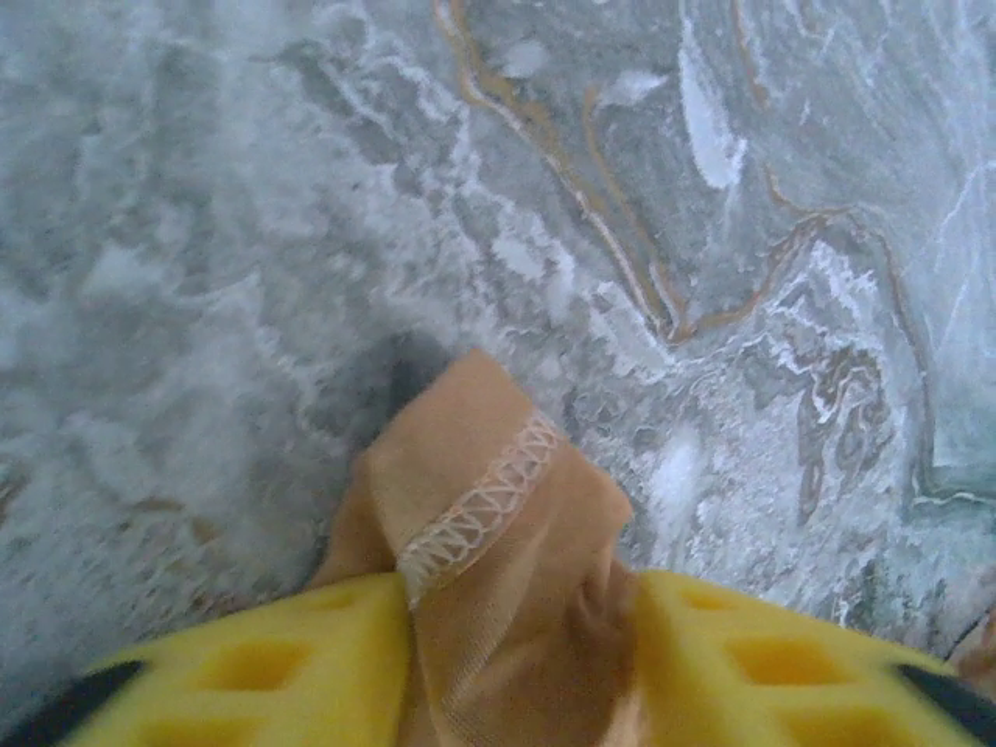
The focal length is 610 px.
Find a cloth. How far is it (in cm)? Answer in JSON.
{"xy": [472, 497], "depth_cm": 7.6}
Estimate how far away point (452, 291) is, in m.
0.090
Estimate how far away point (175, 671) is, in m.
0.062
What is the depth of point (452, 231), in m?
0.088
